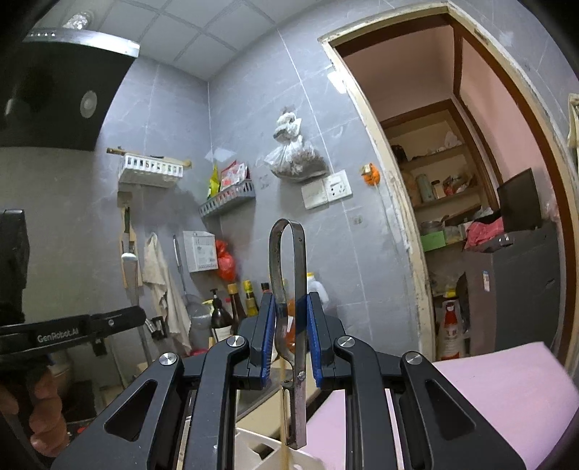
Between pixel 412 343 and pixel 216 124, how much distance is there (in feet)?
4.366

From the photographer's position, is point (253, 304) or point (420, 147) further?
point (420, 147)

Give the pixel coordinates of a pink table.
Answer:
(499, 391)

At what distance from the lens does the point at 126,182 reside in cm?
64.9

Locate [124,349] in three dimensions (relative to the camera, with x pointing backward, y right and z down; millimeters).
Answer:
(-516, -528, 352)

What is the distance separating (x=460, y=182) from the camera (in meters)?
1.397

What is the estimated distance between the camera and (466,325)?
1085 mm

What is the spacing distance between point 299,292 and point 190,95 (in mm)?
1374

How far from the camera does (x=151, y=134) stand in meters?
0.776

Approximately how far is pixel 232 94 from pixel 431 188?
164.7 cm

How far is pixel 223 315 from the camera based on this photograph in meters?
0.748

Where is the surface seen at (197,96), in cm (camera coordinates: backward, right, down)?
(-104.1, -53.7, -86.4)

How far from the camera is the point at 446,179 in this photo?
1489 millimetres

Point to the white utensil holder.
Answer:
[261, 452]

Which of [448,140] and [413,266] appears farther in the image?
[448,140]

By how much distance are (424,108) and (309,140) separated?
155.1 cm

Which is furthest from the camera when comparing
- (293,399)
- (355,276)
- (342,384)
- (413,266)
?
(355,276)

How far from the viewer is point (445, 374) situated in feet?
0.931

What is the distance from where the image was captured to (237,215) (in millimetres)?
954
